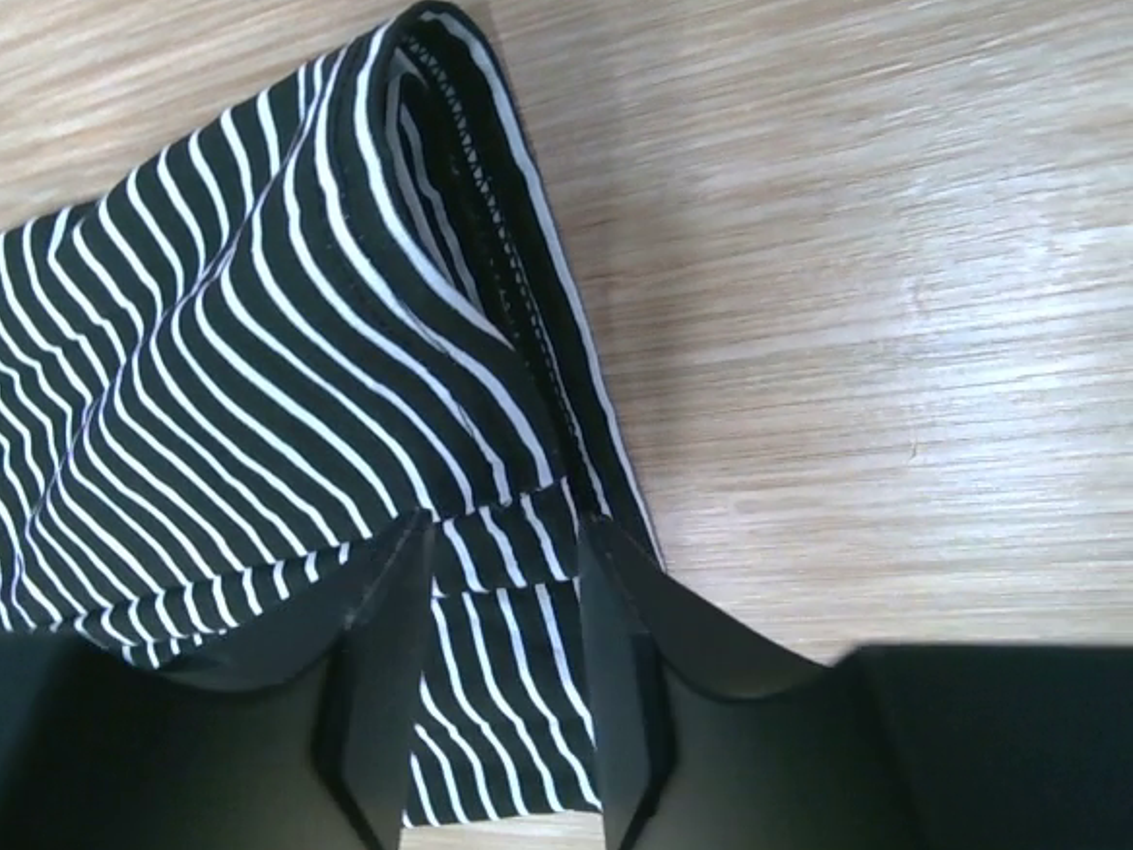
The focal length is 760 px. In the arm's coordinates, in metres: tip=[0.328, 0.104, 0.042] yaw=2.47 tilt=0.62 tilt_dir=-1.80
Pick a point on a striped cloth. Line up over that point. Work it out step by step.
Striped cloth: pixel (177, 389)
Going straight down, the gripper lands at: (515, 508)
Gap right in the image: about -0.074 m
Gap up in the image: about 0.021 m
Image right, in the arm's axes = (cos(yaw), sin(yaw)) = (cos(2.47), sin(2.47)) = (-0.783, 0.622)
Image up, in the arm's axes = (-sin(yaw), cos(yaw)) = (-0.622, -0.783)
Move = gap right * image right + gap up * image up = -0.074 * (-0.783, 0.622) + 0.021 * (-0.622, -0.783) = (0.045, -0.062) m
Goal = tip + move = (0.328, 0.104) + (0.045, -0.062) = (0.373, 0.042) m
Length of the move = sqrt(0.045^2 + (-0.062)^2) = 0.077 m
Lined up before moving (within 0.02 m)? 0.077 >= 0.02, so no
